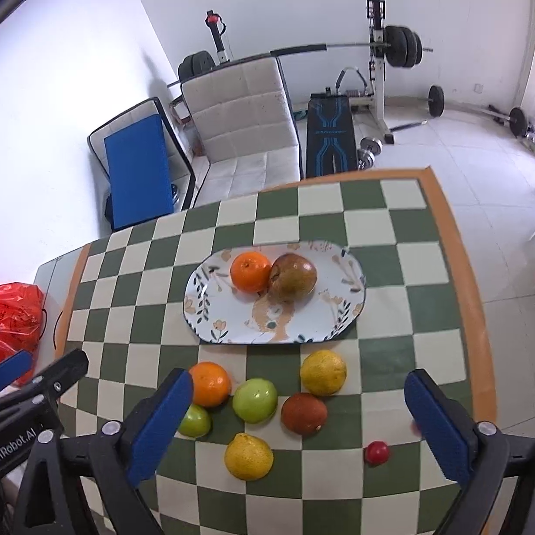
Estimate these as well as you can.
<question>How wide is the orange near [250, 272], for grasping purposes? Roughly is fine. Spell it out.</question>
<answer>six centimetres</answer>
<question>The checkered counter near [426, 313] — depth? Roughly is fine. Spell it out.</question>
<answer>thirty-six centimetres</answer>
<question>Determine whether the brown pear near [292, 277] is narrower than 3.4 centimetres. (yes/no)</question>
<answer>no</answer>
<question>Compute the depth of the orange near [250, 272] in camera coordinates. Roughly is fine. Spell it out.</question>
<answer>thirty-seven centimetres</answer>
